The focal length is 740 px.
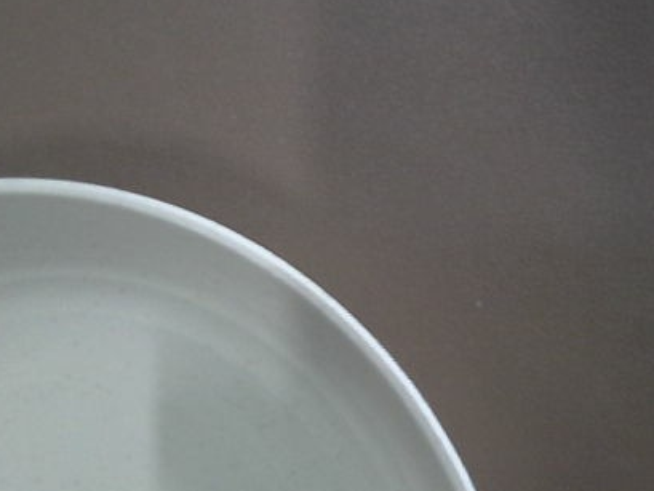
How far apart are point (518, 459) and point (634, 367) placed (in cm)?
3.2

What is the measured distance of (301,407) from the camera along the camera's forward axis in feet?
0.526

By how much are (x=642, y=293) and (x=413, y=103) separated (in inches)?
2.56

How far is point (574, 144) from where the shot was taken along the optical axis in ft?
0.515

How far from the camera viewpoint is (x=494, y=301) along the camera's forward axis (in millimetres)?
160

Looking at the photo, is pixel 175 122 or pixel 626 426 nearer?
pixel 626 426

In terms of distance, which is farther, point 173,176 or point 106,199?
point 173,176

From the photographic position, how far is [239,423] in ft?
0.541

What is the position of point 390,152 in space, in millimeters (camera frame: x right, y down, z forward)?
(14, -21, 165)

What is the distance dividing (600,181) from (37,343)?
0.427 feet

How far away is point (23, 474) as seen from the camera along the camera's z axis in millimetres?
174

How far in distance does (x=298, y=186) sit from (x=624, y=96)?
2.93 inches

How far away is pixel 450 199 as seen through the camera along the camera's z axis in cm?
16.2

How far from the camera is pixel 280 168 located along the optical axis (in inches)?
6.69

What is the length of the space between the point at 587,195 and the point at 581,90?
0.023 m

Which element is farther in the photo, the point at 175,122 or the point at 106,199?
the point at 175,122

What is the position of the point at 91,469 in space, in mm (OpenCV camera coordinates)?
(-53, 50, 171)

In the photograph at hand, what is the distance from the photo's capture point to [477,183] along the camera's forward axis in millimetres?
161

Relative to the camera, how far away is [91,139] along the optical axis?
0.179 metres

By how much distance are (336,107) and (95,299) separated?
0.225 ft

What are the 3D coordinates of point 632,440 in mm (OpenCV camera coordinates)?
(66, 42, 154)
